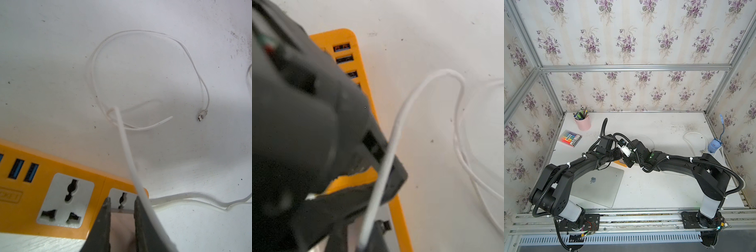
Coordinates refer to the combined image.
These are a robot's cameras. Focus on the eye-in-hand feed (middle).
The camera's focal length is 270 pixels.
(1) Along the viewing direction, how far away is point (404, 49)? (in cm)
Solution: 23.8 cm
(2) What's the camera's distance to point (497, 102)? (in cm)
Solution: 23.2 cm
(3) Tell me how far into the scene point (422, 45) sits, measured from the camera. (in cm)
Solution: 24.0 cm
